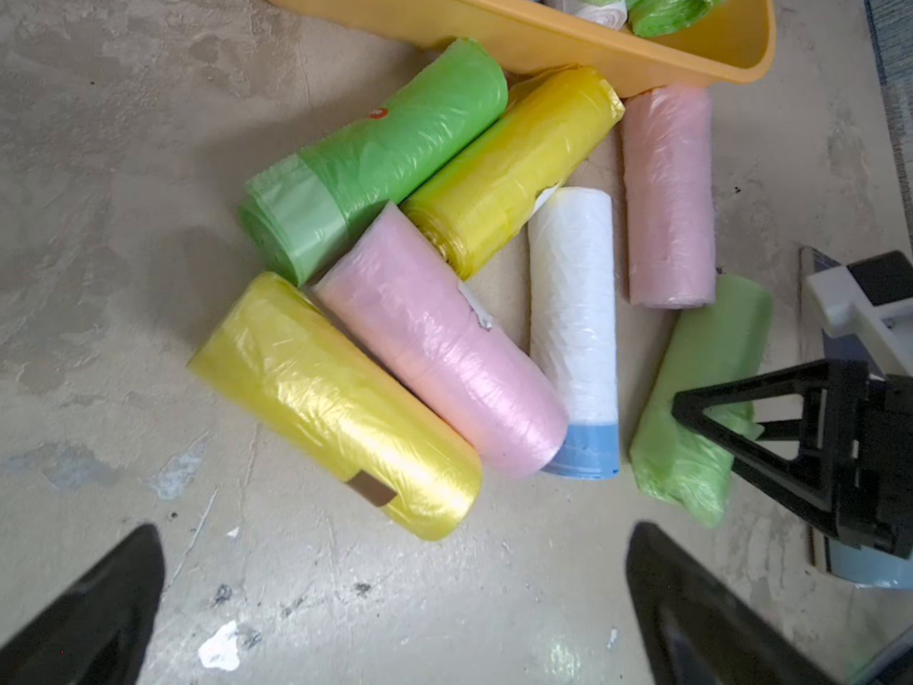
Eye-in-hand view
Operator: Should the arm shift up or down, in the image from its camera, to be aimed at the orange-yellow storage box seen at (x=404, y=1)?
Robot: Up.
Operator: Give the straight-line distance between the yellow roll and the tool tip.
Robot: 0.092 meters.
Operator: Report the distance the orange-yellow storage box lies ahead of the fingertips along the gripper's heading.
Robot: 0.175 meters.
